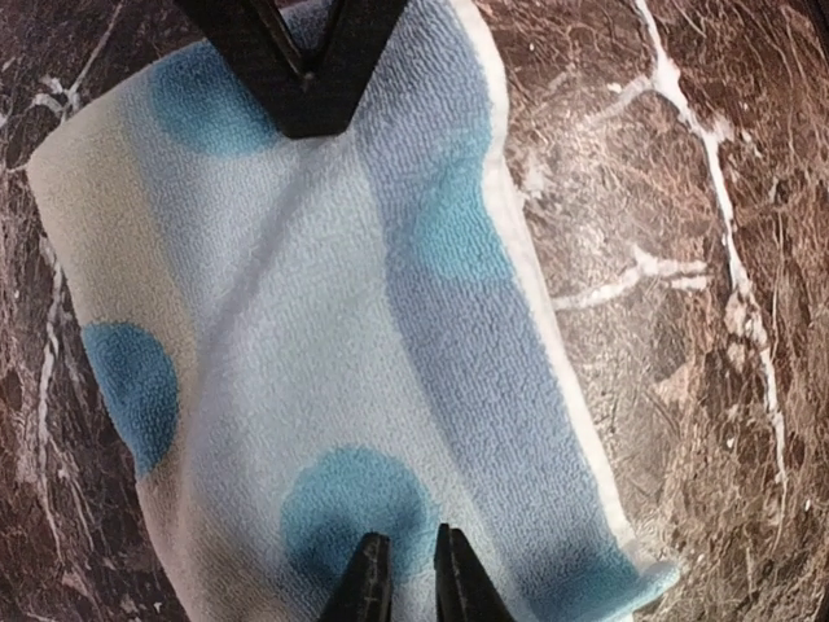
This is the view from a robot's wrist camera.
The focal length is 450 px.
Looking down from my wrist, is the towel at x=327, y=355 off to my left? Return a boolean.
true

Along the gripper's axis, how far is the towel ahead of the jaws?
Approx. 3.1 centimeters.

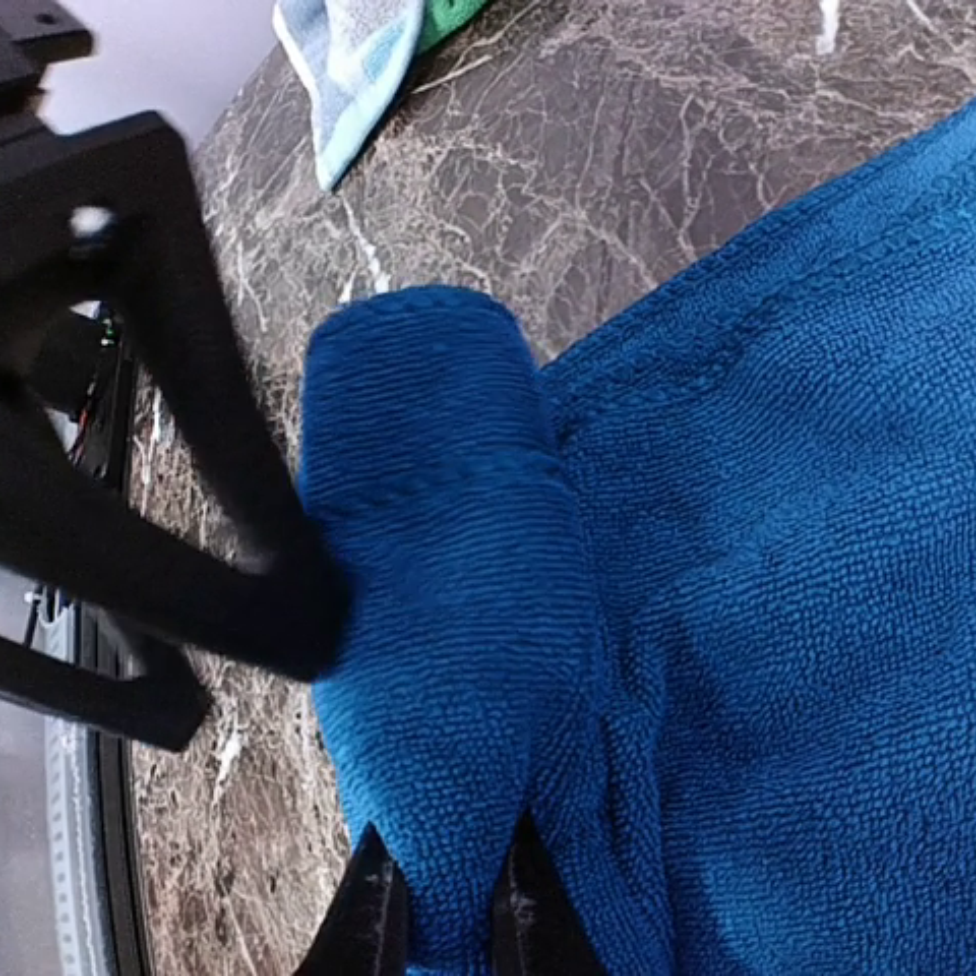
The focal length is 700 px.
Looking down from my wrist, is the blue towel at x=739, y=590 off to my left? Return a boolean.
false

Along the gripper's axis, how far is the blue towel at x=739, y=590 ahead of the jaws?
Approx. 1.6 centimeters.

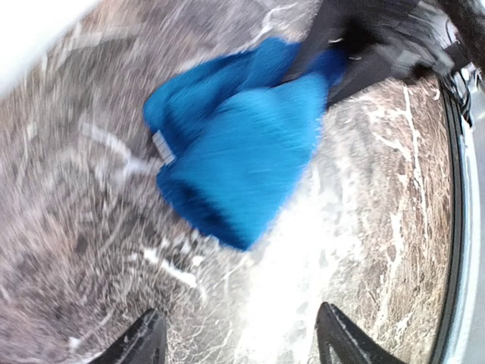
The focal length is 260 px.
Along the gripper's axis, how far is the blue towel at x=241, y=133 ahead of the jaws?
Approx. 5.6 centimeters.

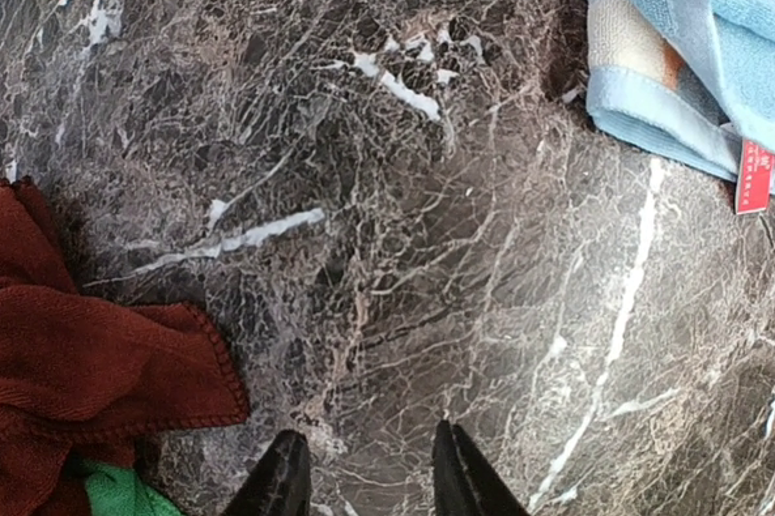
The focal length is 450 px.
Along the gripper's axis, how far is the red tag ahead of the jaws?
Approx. 6.5 centimeters.

